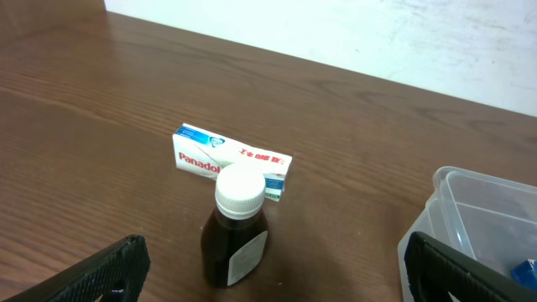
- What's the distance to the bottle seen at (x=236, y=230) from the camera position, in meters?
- 0.170m
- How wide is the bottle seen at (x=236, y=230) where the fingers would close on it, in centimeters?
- 4.3cm
